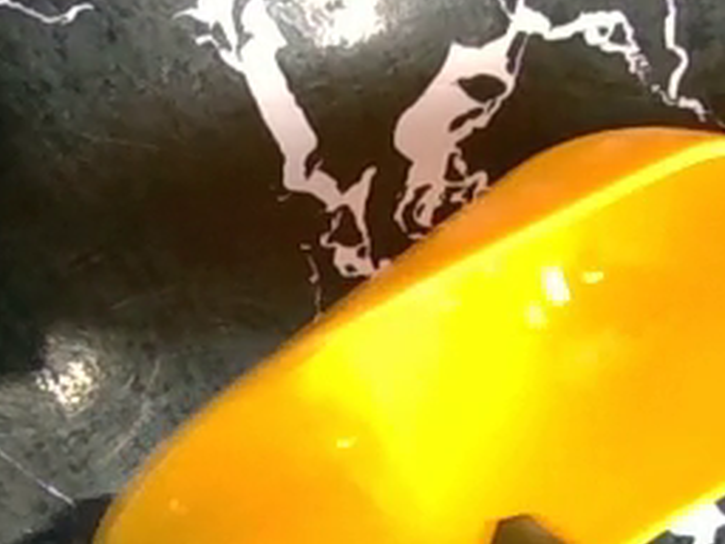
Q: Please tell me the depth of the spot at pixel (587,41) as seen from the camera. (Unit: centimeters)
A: ~18.0 centimeters.
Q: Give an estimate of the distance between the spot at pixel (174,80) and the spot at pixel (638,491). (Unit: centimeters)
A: ~9.3 centimeters.
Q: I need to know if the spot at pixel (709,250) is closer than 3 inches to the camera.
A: Nope.
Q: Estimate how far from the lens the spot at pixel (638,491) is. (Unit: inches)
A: ~6.7 inches.
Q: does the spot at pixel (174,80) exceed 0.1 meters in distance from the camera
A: Yep.
